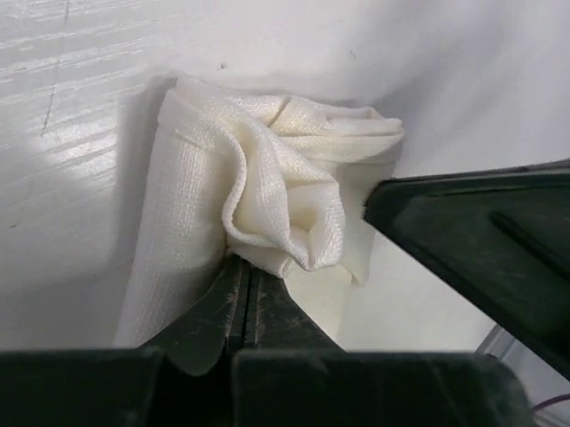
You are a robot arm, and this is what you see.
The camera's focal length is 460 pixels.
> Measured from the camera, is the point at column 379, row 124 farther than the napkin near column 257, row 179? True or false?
true
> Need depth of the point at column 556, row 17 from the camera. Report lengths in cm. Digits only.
33.4
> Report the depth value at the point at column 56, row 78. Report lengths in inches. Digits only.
3.9
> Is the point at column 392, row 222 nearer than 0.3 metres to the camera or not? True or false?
true
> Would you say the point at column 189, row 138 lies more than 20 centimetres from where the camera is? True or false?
false
